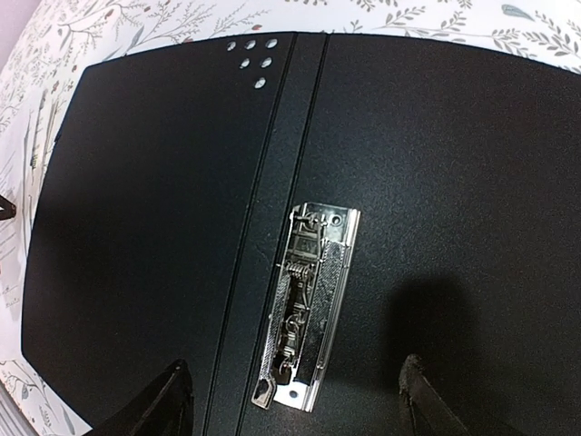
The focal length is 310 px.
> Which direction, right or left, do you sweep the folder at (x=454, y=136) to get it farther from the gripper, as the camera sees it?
right
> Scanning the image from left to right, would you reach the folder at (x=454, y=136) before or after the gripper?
after
